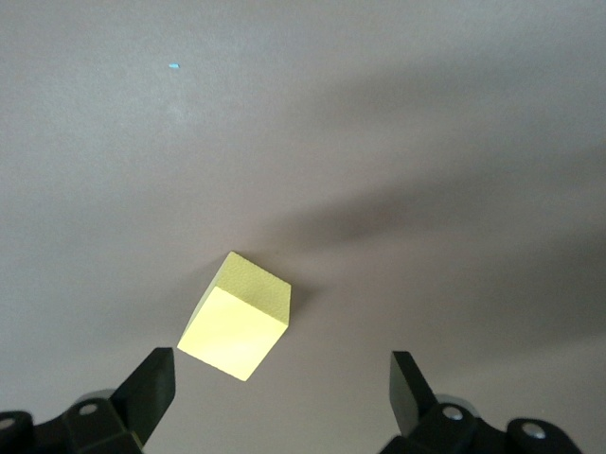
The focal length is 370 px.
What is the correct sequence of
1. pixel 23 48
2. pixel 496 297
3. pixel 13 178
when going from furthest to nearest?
pixel 496 297
pixel 13 178
pixel 23 48

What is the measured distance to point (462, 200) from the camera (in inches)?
11.54

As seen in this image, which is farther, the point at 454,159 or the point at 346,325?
the point at 346,325

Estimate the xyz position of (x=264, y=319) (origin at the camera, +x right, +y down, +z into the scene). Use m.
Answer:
(-0.030, 0.063, 0.263)

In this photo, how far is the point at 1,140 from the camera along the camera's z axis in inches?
10.78

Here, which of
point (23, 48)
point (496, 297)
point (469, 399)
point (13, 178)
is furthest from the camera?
point (469, 399)

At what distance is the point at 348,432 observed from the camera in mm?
386

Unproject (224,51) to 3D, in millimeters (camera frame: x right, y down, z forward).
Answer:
(-56, -125, 253)

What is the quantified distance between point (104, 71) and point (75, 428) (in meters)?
0.245

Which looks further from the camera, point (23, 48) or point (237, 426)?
point (237, 426)

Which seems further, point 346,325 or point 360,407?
point 360,407

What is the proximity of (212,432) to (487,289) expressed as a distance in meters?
0.311

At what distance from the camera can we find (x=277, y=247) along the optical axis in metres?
0.307

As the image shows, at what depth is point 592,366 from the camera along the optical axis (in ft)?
1.164

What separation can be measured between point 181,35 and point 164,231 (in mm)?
147

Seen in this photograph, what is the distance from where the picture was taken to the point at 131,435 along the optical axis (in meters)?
0.086

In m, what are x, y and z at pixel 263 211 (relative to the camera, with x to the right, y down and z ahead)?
(-0.034, -0.016, 0.296)

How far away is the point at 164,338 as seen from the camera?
340 mm

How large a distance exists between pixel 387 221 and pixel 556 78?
157mm

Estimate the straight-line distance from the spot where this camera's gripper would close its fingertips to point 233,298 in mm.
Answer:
102

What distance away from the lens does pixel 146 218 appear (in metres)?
0.297

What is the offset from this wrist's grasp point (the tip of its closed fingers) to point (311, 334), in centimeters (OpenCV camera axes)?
(1.6, 3.3, 17.5)

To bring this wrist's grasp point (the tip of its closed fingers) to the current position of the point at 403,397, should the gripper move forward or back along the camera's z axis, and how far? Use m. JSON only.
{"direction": "back", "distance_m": 0.035}

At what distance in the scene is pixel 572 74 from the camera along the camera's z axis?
26.0 centimetres

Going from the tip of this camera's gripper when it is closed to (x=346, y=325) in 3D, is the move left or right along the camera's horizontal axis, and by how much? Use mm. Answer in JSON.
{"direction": "right", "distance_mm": 47}

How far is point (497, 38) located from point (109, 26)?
0.873 feet

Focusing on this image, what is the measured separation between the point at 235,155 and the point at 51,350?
26.1 centimetres
